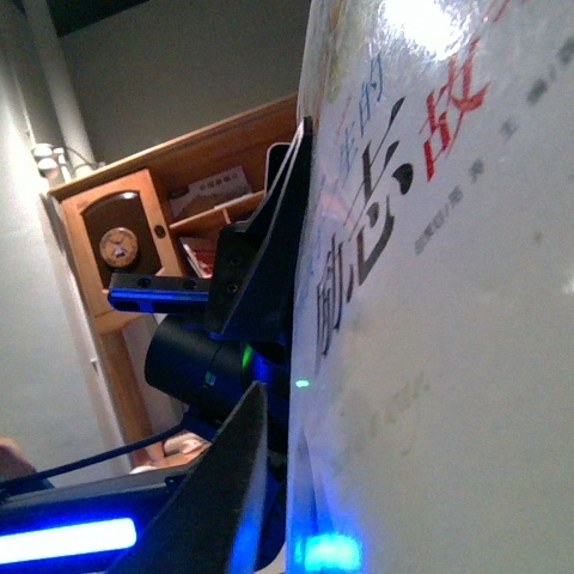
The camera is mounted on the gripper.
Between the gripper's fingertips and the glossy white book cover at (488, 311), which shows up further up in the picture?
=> the glossy white book cover at (488, 311)
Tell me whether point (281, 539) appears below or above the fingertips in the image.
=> below
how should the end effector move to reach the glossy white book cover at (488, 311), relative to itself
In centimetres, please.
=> right 2.0 centimetres, then up 3.7 centimetres, then back 2.4 centimetres
